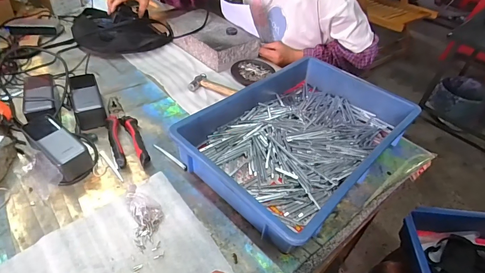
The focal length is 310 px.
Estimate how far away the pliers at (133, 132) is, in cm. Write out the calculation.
Edges: (117, 98), (141, 164)
Actual span across the line of sight ≈ 14.1 cm
Span in the image = sqrt((141 - 117)^2 + (164 - 98)^2) = 70 px
Distance = focal length * actual span / span in the image = 310 * 14.1 / 70 = 62.4 cm
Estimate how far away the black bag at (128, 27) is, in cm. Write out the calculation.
Edges: (74, 39), (169, 25)
Actual span across the line of sight ≈ 28.5 cm
Span in the image = sqrt((169 - 74)^2 + (39 - 25)^2) = 96 px
Distance = focal length * actual span / span in the image = 310 * 28.5 / 96 = 92.0 cm
